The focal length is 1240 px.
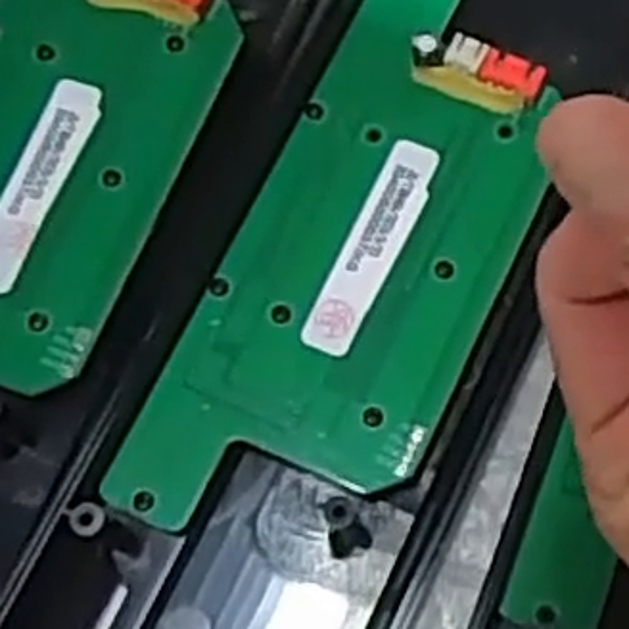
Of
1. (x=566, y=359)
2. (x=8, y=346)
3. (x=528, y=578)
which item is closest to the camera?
(x=566, y=359)

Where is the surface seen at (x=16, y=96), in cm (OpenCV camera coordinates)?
(-6.4, -4.7, 27.5)

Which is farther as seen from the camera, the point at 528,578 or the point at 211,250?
the point at 211,250

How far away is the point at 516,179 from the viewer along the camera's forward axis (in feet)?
0.846

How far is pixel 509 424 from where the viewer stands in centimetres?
25.2

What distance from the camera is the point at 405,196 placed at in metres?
0.259

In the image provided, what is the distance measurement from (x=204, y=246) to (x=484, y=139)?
6.3cm

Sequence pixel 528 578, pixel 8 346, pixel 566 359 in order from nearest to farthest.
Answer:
pixel 566 359, pixel 528 578, pixel 8 346

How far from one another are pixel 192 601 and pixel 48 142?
0.101 meters

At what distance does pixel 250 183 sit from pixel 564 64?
0.245 feet

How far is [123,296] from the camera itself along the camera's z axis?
10.16 inches

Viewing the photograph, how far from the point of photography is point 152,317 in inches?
10.08

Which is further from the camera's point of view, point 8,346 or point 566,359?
point 8,346

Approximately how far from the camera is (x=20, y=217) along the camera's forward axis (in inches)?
10.42

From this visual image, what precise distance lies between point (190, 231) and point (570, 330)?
101 mm

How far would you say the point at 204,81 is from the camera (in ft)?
0.891

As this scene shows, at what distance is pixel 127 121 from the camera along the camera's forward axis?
0.270m

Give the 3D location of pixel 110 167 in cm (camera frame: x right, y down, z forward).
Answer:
(-4.3, -3.1, 26.7)

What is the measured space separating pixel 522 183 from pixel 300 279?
0.051 meters

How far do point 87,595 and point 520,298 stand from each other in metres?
0.104

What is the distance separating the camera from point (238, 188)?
264mm

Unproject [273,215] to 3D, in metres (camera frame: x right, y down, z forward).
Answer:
(-0.008, -0.021, 0.262)

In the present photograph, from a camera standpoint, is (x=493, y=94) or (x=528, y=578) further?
(x=493, y=94)
